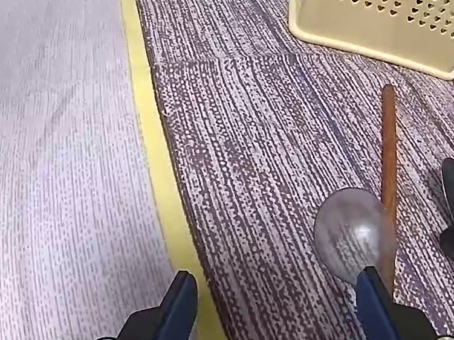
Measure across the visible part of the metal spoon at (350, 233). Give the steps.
True size ≈ 3.3 cm
Opposite edges: (318, 255), (386, 211)
Size in the image = √((386 - 318)² + (255 - 211)²) = 81 px
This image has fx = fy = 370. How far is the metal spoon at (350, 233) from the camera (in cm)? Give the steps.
Distance from the camera = focal length · true size / size in the image = 370 · 3.3 / 81 = 15.1 cm
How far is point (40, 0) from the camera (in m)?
0.211
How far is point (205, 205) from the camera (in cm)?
15.1
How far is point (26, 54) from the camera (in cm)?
17.8
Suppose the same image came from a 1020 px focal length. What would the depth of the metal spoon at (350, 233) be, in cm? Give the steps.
Distance from the camera = focal length · true size / size in the image = 1020 · 3.3 / 81 = 41.6 cm
